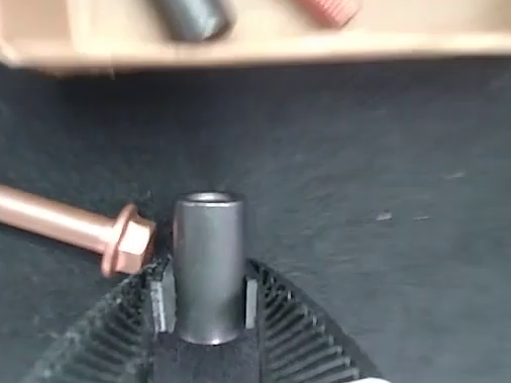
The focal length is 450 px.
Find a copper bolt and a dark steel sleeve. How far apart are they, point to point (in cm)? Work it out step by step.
Copper bolt: at (123, 238), depth ≈ 14.1 cm
Dark steel sleeve: at (208, 220), depth ≈ 11.8 cm
Difference across the image ≈ 2.9 cm
Depth difference = 14.1 − 11.8 = 2.3 cm
Distance = √(difference across the image² + depth difference²) = √(2.9² + 2.3²) = 3.7 cm
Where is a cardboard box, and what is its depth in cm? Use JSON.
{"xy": [63, 11], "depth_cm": 13.4}
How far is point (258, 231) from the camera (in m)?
0.150
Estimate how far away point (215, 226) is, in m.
0.119
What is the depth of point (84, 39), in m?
0.138
